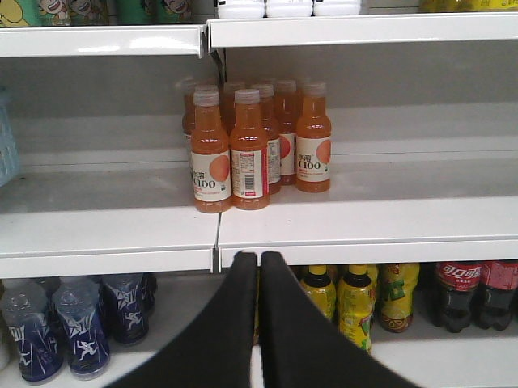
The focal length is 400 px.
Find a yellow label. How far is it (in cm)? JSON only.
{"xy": [354, 299], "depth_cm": 68.4}
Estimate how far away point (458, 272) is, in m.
0.76
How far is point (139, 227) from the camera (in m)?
0.63
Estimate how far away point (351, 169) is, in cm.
84.8
